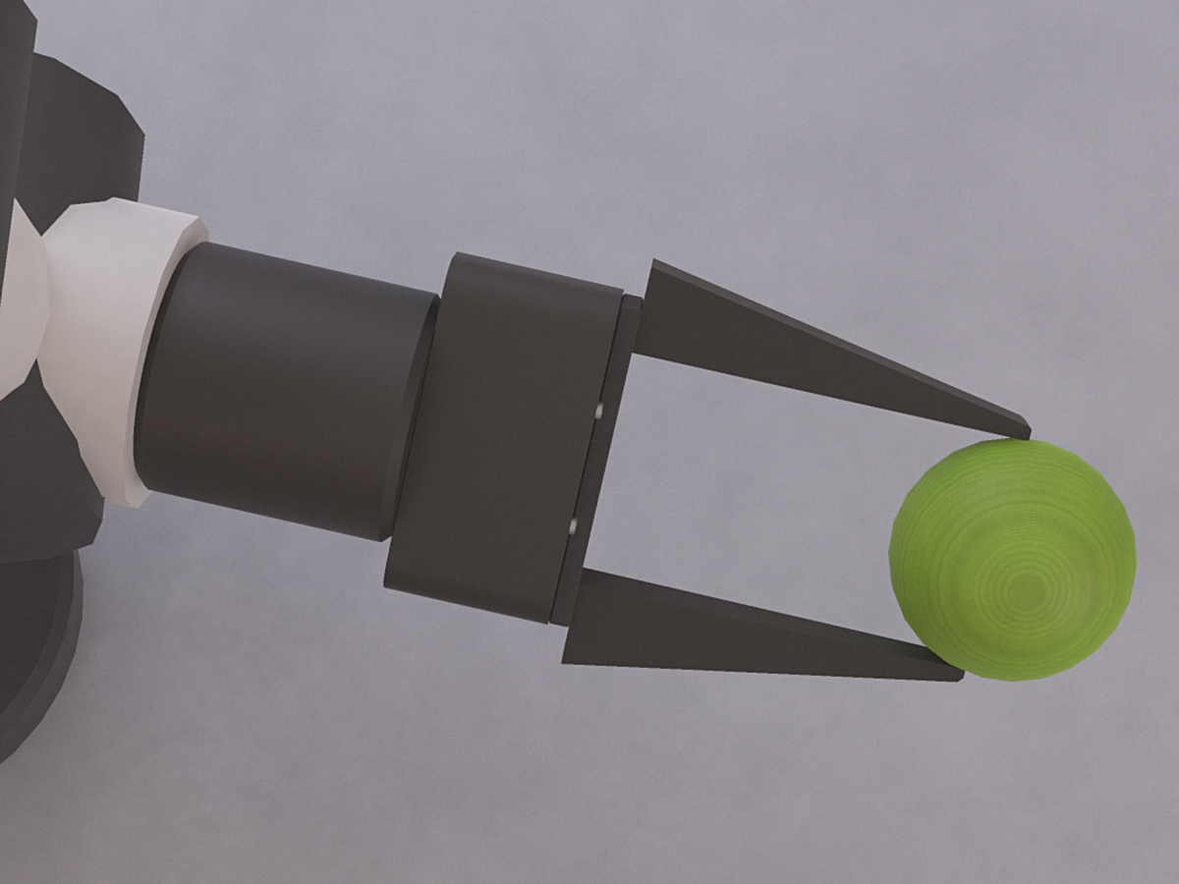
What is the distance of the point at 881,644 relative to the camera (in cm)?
62.8

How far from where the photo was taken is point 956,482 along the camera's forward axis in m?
0.60

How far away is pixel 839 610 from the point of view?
2.502 feet

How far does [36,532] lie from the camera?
2.034ft

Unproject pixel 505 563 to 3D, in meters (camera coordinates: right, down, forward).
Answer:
(-0.023, 0.034, 0.614)

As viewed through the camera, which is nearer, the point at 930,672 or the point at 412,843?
the point at 930,672

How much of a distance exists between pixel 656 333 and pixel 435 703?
19.1 cm

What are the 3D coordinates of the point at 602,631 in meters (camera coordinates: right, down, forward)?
(0.004, 0.054, 0.624)

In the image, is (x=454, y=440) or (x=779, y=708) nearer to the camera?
(x=454, y=440)

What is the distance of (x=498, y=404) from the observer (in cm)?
60.4

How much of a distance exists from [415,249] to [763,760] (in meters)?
0.22

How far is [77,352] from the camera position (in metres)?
0.58

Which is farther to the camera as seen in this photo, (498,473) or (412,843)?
(412,843)

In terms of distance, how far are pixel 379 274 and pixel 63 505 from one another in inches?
8.53

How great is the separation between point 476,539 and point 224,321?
92 mm

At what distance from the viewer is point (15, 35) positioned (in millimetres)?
463

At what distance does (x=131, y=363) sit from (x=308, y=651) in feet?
0.60

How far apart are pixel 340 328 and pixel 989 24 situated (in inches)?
14.21

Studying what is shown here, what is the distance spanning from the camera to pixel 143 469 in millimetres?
601

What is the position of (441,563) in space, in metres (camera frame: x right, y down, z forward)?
(-0.041, 0.034, 0.615)

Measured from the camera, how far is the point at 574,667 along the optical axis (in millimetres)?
746
